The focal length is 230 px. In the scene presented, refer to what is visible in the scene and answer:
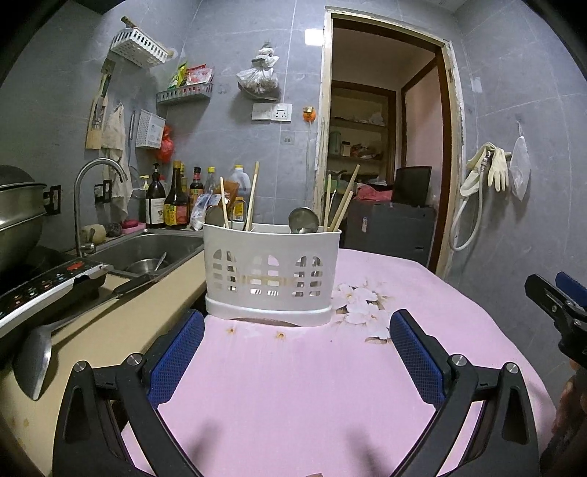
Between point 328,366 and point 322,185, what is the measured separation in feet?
2.72

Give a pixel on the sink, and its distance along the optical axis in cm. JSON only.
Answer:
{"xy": [147, 253], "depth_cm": 71.2}

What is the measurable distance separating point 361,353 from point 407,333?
0.570 ft

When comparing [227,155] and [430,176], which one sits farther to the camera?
[430,176]

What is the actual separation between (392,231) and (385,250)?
0.13 metres

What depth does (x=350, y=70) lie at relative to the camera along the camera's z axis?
5.722 feet

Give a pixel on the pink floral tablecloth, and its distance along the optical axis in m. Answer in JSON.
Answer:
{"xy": [294, 385], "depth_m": 0.188}

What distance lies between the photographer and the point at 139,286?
0.30 meters

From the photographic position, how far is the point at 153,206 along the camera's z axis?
2.447 ft

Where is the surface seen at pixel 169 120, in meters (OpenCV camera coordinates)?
(-0.619, -0.630, 0.857)

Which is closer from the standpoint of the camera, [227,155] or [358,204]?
[227,155]

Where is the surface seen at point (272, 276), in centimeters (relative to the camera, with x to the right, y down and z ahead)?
(-2.7, 3.6, 27.7)

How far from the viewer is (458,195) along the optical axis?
88.7 centimetres

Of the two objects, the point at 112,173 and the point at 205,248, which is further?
the point at 112,173

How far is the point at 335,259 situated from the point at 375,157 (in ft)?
7.06

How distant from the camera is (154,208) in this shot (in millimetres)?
750

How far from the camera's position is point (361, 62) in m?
1.67

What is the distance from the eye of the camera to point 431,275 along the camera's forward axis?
506mm

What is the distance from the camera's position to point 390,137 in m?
1.93
